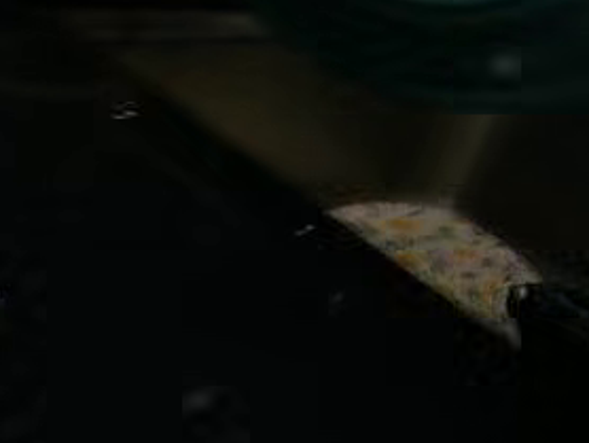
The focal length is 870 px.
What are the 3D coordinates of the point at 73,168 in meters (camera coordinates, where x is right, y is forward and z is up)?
(-0.084, 0.322, 0.020)

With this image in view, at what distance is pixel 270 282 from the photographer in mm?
296

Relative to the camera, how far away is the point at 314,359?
0.876ft

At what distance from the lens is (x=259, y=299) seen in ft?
0.94

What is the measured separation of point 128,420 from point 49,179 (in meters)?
0.12

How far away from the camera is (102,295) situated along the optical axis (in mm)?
262

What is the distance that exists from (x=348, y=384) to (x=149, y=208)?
0.10 metres

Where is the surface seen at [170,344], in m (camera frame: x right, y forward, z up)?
(-0.037, 0.252, -0.036)

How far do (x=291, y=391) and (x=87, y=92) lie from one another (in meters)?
0.19

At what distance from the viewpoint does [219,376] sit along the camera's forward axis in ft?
0.81

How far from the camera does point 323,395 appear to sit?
9.98 inches

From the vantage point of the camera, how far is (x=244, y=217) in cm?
32.8

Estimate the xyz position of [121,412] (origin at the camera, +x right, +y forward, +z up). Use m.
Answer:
(-0.045, 0.223, -0.050)

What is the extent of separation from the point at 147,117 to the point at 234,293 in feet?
0.42

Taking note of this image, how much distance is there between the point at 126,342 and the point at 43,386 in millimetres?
32

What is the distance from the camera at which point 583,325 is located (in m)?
0.10

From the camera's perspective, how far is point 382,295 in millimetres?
308

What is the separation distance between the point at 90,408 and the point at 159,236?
0.09 metres
